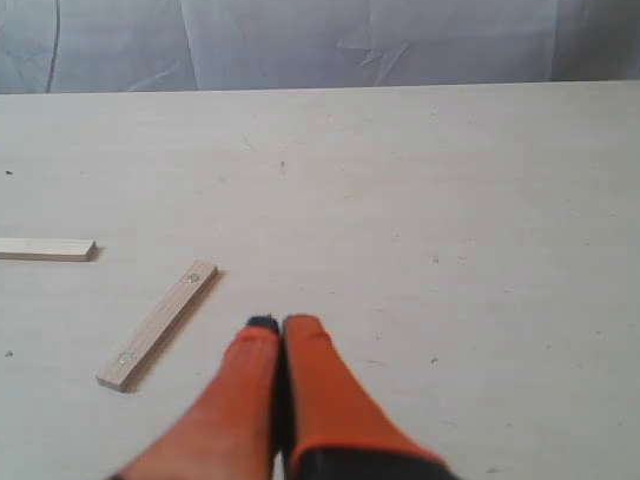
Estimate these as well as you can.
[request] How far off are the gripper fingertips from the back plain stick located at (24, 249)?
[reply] 383 mm
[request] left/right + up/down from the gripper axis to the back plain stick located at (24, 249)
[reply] 196 mm left, 118 mm down
